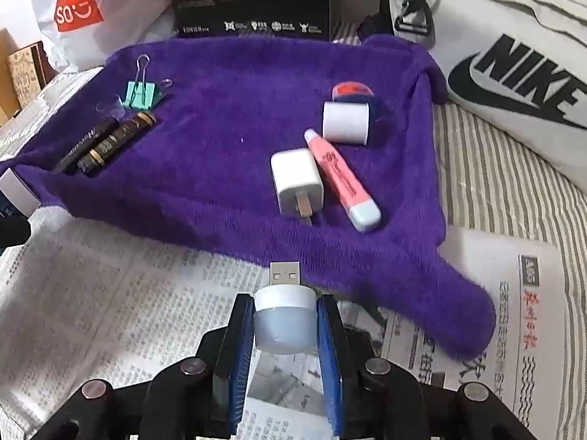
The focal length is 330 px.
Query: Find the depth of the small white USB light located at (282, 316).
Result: 10.4 cm
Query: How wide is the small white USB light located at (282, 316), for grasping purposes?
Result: 2.0 cm
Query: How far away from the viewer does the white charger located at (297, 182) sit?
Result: 17.6 cm
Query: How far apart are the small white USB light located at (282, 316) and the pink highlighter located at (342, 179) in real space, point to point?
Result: 11.2 cm
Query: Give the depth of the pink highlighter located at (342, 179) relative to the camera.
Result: 19.4 cm
